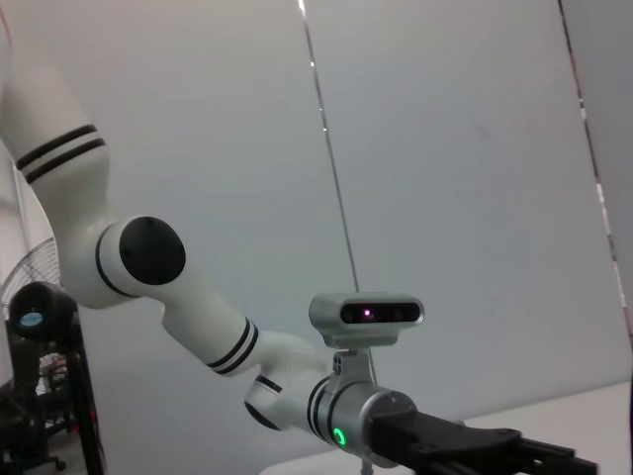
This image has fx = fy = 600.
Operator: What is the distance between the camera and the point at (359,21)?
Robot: 89.8cm
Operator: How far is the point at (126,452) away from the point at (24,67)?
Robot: 57.7cm
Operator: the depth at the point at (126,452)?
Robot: 84.4cm
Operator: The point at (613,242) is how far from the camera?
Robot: 93.4cm
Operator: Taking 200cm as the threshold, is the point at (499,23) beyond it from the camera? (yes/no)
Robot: no
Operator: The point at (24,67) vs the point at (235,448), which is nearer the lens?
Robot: the point at (24,67)
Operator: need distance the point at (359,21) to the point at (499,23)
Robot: 21.8cm
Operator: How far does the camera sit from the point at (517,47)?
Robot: 92.8cm
